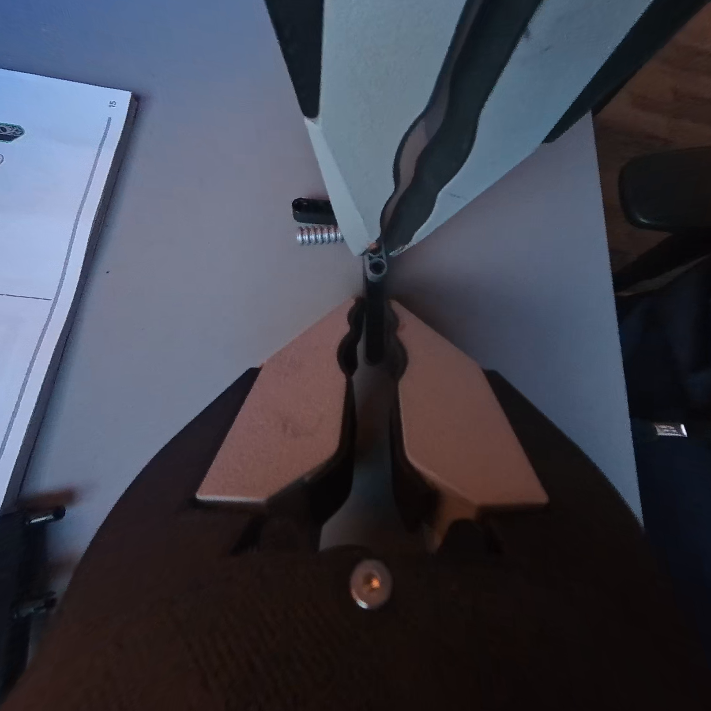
Please tell me whether the point at 454,28 or the bench @ 208,168 is farther from the camera.
A. the bench @ 208,168
B. the point at 454,28
-> A.
How far is the small black beam @ 374,315 from me, looking through this camera?
A. 14.5 cm
B. 90.7 cm
C. 49.2 cm
D. 26.7 cm
-> A.
Quick one: how much further out is the point at 670,258 than the point at 31,441?
A. 28.0 cm
B. 60.2 cm
-> A.
Which is nearest the camera out of the point at 551,312 and the point at 613,645?
A. the point at 613,645
B. the point at 551,312
-> A.
